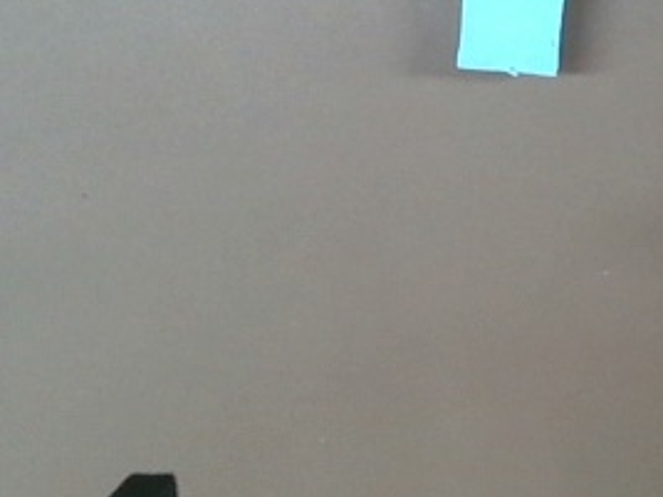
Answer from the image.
Operator: Depth reading at the spot at pixel x=505, y=475? (in mm) Format: JSON
Robot: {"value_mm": 676}
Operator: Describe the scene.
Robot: A plain grey-brown surface fills most of the view. A bright turquoise block is partly visible at the top right, cut off by the edge. A small black shape, likely part of the gripper, pokes in at the bottom left.
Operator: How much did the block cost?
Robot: I can't tell the block's price from a photo.
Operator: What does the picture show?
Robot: It shows a mostly bare grey-brown surface with a turquoise block at the top right edge and a dark shape at the bottom left.
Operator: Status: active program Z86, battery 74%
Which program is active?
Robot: Program Z86
Operator: Check whether the distance from the camera to the spot at pixel x=60, y=394 is below 400 mm. Format: JSON
Robot: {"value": false}
Operator: Tell me the distance from the camera to the blue block seen at x=515, y=21. (in mm) Format: JSON
Robot: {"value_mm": 545}
